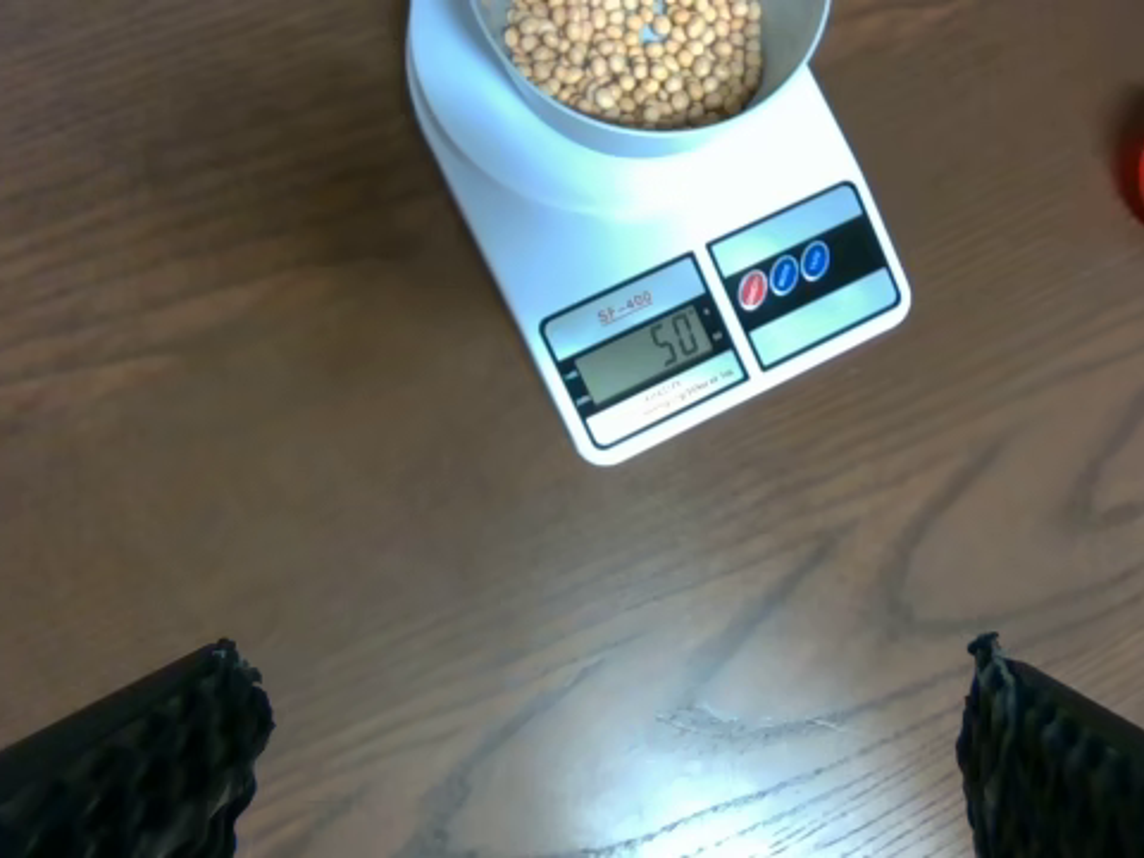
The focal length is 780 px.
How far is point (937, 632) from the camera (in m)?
0.33
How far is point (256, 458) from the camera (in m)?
0.30
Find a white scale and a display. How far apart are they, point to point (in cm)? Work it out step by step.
White scale: at (697, 265), depth ≈ 30.4 cm
Display: at (666, 344), depth ≈ 30.3 cm
Difference in the image plane ≈ 3.3 cm
Depth difference = 30.4 − 30.3 = 0.1 cm
Distance = √(difference in the image plane² + depth difference²) = √(3.3² + 0.1²) = 3.3 cm
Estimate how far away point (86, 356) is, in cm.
29.6
